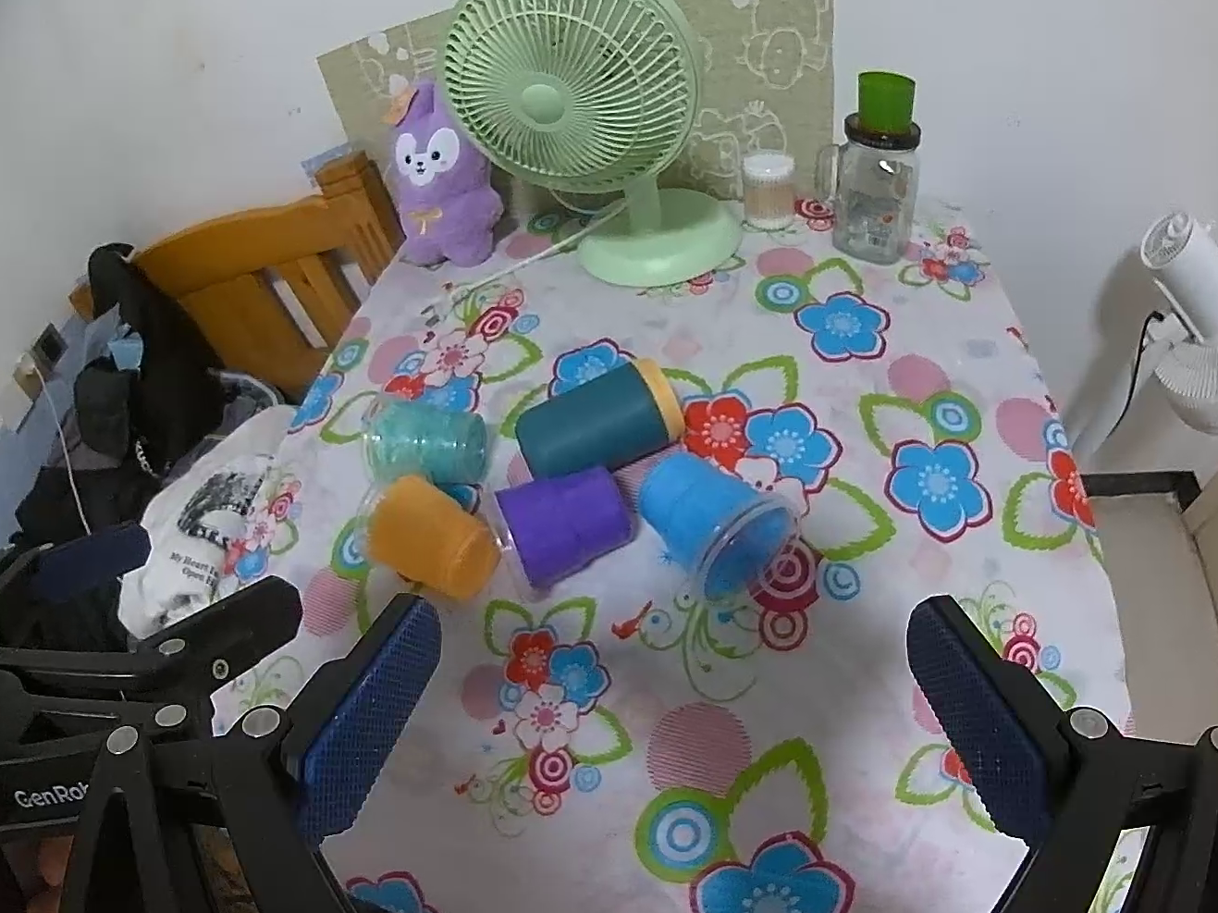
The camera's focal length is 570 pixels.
Which way, left or right in the image, would the blue cup at pixel (714,524) be shoved if the light teal cup at pixel (427,439) were pushed straight into it? -> right
If this photo were printed on clear film and viewed from the front, would the blue cup at pixel (714,524) be on the left or right of the orange cup at pixel (432,537)? -> right
